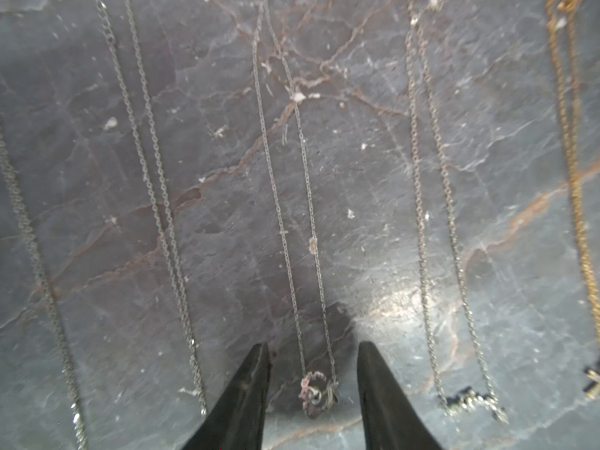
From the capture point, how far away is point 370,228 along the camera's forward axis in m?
0.102

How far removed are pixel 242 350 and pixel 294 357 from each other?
21 millimetres

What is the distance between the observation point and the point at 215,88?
96mm

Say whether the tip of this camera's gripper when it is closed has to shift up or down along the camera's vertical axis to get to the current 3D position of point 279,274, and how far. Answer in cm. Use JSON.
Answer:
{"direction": "up", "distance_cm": 2.9}

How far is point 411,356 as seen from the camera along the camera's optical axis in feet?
0.348

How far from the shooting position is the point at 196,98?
97 mm

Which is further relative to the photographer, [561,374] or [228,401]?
[561,374]

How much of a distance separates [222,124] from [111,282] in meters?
0.073

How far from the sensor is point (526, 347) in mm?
106

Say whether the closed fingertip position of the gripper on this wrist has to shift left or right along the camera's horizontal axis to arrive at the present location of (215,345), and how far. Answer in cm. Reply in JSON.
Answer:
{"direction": "left", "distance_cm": 3.7}

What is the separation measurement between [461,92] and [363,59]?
0.136 ft

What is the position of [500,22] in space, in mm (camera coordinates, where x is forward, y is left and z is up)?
(95, -80, 76)

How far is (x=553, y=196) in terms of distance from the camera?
0.101m

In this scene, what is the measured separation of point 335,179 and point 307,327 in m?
0.058

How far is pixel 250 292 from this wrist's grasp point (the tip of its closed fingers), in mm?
33

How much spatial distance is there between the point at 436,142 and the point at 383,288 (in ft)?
0.196

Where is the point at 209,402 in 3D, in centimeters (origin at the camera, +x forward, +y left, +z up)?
(10.6, 3.7, -6.8)

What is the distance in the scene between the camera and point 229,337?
10.4cm

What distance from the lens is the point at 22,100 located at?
9.6cm

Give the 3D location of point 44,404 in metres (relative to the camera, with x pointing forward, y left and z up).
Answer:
(0.105, 0.102, -0.067)

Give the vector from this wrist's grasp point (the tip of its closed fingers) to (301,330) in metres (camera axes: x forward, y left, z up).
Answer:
(0.008, 0.003, 0.008)

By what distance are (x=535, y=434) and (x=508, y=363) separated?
3.4 cm

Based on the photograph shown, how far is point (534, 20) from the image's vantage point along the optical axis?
0.313 ft
